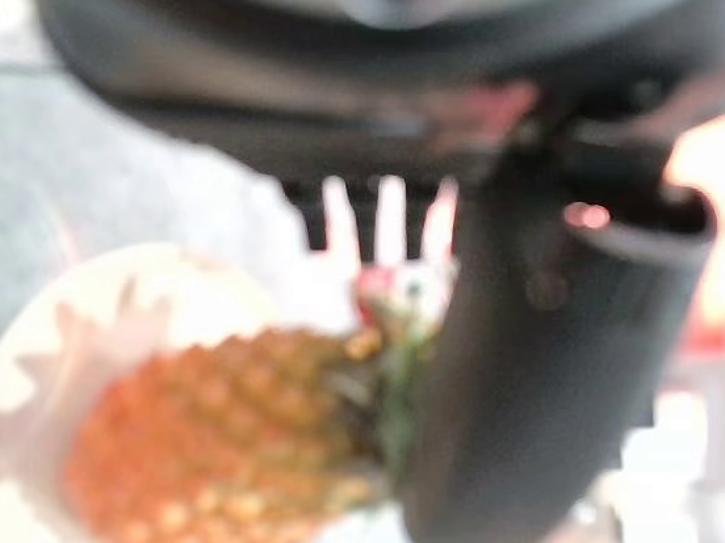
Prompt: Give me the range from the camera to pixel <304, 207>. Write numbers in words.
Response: thirteen centimetres

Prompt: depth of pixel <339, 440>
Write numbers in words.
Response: thirteen centimetres

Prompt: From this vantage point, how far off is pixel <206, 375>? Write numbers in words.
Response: fourteen centimetres

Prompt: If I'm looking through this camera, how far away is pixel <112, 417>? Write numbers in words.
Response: fifteen centimetres

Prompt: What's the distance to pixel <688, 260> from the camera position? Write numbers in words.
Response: four centimetres

